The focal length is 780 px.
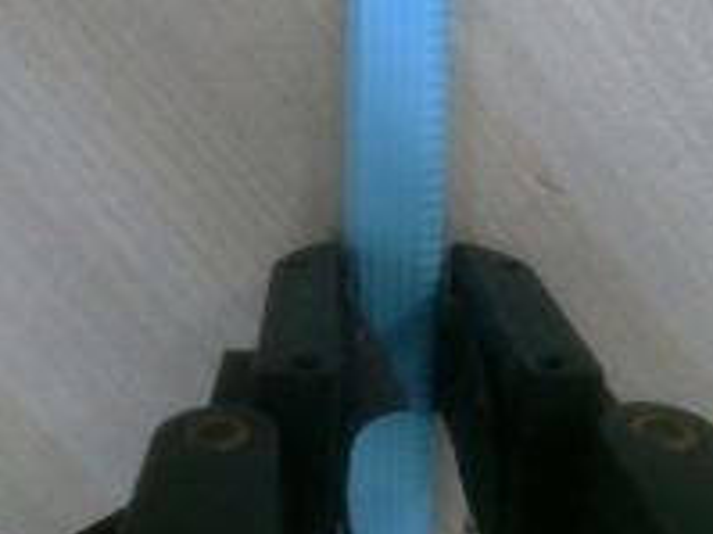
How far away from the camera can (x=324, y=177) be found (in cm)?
10.7

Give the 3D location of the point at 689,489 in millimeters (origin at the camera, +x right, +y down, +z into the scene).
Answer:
(26, 17, 62)

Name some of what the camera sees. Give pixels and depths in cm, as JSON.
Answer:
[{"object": "blue toothbrush", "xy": [392, 94], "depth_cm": 8.3}]

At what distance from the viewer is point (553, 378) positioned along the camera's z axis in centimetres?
7.0

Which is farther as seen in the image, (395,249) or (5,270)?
(5,270)

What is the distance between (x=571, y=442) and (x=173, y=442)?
3.5 cm

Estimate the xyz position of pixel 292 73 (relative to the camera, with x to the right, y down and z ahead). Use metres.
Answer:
(-0.009, -0.026, 0.103)

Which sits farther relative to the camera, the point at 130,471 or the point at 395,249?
the point at 130,471

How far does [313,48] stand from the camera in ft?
0.335

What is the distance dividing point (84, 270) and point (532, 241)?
65 millimetres

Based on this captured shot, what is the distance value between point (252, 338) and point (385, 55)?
5.0 centimetres

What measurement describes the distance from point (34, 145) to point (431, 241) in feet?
0.195

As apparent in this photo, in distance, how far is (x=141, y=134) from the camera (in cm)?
10.7

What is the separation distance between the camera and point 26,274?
0.114 m

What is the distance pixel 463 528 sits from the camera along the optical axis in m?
0.121

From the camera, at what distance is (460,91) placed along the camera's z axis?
103 millimetres

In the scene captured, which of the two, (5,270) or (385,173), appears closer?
(385,173)

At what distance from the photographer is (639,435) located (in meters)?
0.069
